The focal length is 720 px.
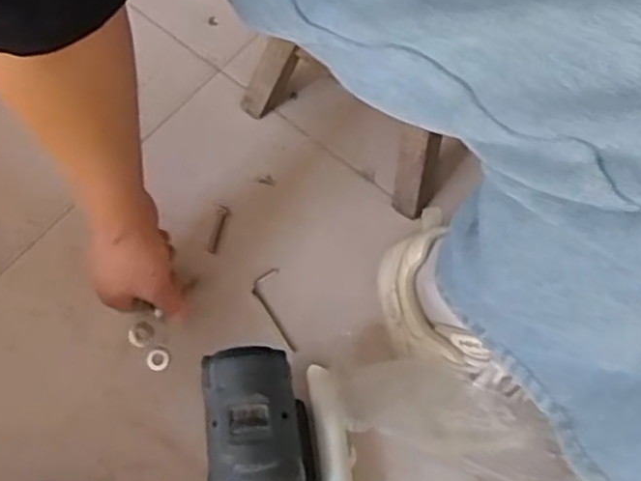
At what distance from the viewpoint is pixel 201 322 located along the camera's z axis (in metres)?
0.641

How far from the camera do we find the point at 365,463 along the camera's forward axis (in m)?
0.589

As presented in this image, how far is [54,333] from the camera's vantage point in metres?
0.632

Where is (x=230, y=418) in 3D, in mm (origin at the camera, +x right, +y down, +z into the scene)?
(-49, 95, 388)

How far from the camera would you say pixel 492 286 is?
0.338 meters

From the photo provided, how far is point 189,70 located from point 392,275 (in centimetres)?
31.6

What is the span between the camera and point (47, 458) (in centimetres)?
59.3

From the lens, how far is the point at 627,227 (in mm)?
238

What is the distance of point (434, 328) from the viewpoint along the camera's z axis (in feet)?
1.799

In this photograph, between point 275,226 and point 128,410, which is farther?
point 275,226

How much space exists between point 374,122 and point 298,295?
19.0 centimetres

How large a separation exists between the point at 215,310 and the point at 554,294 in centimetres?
39.6

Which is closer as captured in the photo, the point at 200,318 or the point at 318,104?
the point at 200,318

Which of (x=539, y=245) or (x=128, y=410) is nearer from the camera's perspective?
(x=539, y=245)

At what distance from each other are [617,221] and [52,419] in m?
0.513

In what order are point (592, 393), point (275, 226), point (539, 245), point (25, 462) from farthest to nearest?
point (275, 226) → point (25, 462) → point (592, 393) → point (539, 245)

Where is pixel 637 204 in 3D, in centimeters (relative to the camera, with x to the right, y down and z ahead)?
(9.8, -1.2, 23.0)

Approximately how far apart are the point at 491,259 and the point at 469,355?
21.4 centimetres

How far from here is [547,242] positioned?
29.0 centimetres

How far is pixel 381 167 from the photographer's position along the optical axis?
696mm

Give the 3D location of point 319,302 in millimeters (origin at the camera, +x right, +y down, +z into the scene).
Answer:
(-2, 55, 650)

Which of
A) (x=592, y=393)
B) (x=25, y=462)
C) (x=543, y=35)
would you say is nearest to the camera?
(x=543, y=35)

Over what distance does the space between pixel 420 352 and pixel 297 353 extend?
0.375ft
